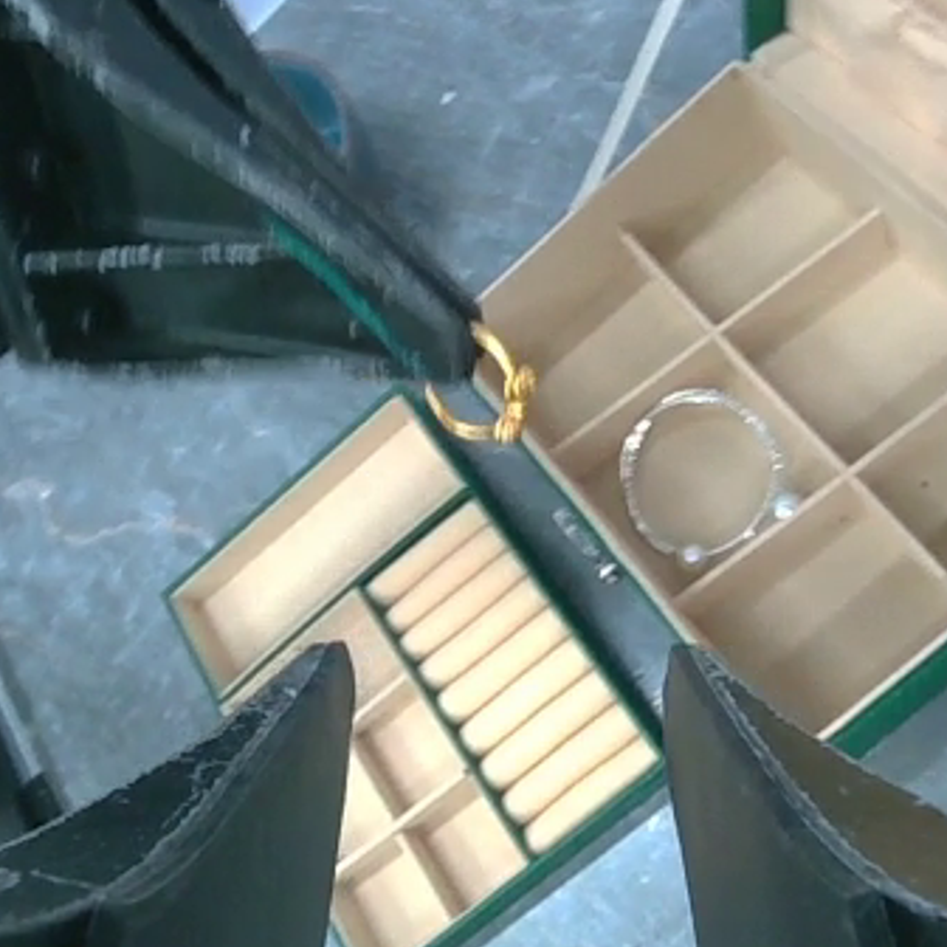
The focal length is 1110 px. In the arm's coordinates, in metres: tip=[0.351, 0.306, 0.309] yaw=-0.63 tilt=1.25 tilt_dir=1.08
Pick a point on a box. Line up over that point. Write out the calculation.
Box: at (500, 739)
Where the gripper would land: (818, 828)
Error right in the image: about -0.120 m
Error up in the image: about 0.039 m
Image right, in the arm's axes = (cos(yaw), sin(yaw)) = (cos(-0.63), sin(-0.63)) = (0.808, -0.589)
Image up, in the arm's axes = (-sin(yaw), cos(yaw)) = (0.589, 0.808)
Move = error right * image right + error up * image up = -0.120 * (0.808, -0.589) + 0.039 * (0.589, 0.808) = (-0.074, 0.102) m
Target = tip + move = (0.351, 0.306) + (-0.074, 0.102) = (0.277, 0.408) m
Distance to move = sqrt((-0.074)^2 + 0.102^2) = 0.126 m
Lined up already (within 0.02 m)? 0.126 >= 0.02, so no
